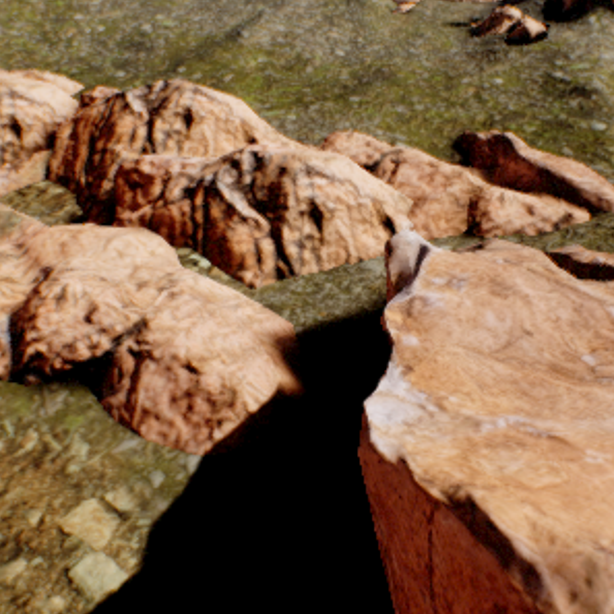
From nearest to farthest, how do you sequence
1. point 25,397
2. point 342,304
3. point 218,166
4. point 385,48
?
point 25,397 → point 342,304 → point 218,166 → point 385,48

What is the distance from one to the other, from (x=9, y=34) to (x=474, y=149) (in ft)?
192

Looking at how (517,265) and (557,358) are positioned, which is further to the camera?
(517,265)

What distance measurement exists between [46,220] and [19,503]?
2598 centimetres

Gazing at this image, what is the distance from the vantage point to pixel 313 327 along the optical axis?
34826mm

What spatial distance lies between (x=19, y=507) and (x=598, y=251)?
31.1 metres

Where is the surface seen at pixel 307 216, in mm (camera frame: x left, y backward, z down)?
(-195, -39848, -5566)

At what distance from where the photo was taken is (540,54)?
220ft

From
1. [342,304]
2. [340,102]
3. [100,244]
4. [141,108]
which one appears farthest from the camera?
[340,102]

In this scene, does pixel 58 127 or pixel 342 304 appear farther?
pixel 58 127

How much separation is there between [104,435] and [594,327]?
67.7 ft

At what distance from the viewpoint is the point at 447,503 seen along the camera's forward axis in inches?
523

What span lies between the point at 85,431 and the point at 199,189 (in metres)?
16.9

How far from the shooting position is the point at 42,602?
23.1 meters

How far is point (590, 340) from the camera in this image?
906 inches

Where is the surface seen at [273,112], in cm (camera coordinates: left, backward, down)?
(283, -6272, -1856)

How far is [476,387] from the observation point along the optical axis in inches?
760

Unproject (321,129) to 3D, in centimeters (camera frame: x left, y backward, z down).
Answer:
(-154, -5842, -1594)

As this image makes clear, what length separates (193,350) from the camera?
99.0ft

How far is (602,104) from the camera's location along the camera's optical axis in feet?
181

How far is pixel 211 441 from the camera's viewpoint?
91.7 ft

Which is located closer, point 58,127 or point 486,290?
point 486,290

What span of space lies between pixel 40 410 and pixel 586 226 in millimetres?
31823
